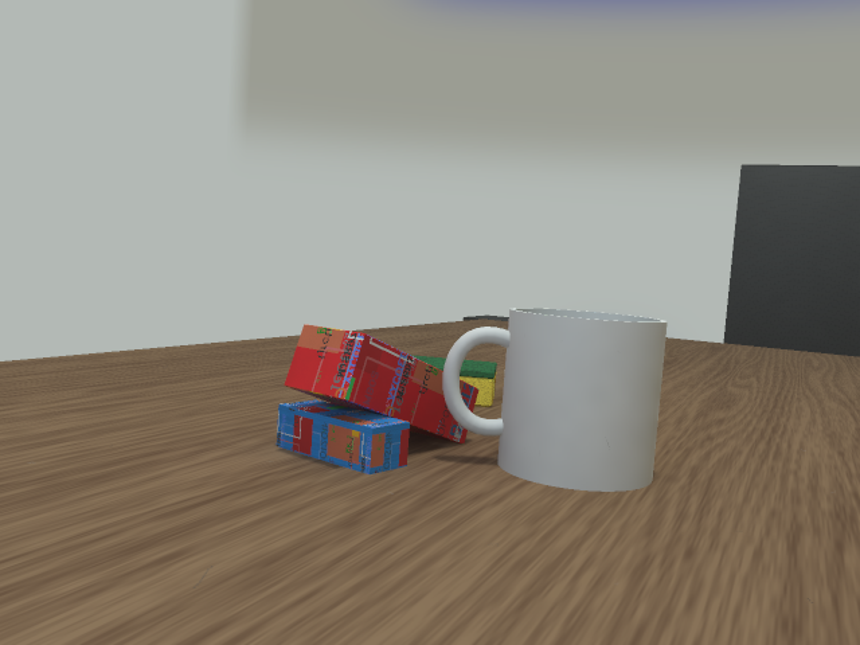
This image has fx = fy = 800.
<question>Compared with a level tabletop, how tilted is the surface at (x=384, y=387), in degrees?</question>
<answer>90</answer>
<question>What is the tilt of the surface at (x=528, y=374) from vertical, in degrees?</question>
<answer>0</answer>
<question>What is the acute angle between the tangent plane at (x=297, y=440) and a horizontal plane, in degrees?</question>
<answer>90</answer>
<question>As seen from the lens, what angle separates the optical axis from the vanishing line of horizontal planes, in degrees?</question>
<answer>4</answer>
